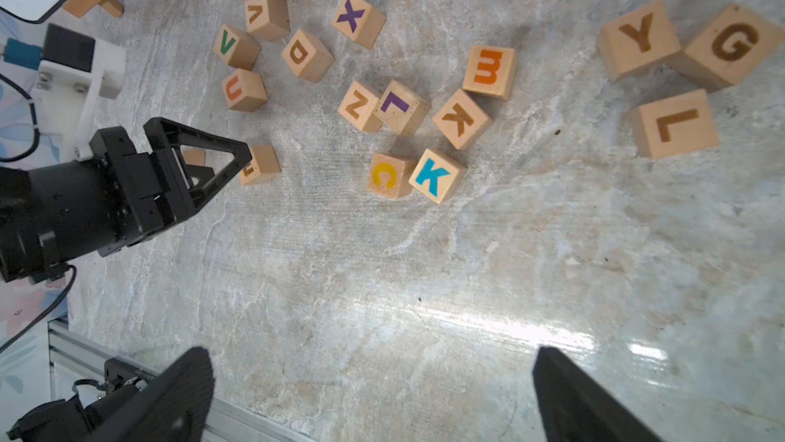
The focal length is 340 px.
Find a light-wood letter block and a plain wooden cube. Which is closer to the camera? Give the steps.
Light-wood letter block: pixel (438, 173), depth ≈ 25.3 cm
Plain wooden cube: pixel (673, 126), depth ≈ 19.0 cm
Comparison: 19.0 < 25.3
Closer to the camera: plain wooden cube
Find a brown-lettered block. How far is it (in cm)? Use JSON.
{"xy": [740, 38], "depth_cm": 17.6}
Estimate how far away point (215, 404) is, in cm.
42.3
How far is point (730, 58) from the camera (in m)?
0.178
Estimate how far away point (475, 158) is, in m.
0.269
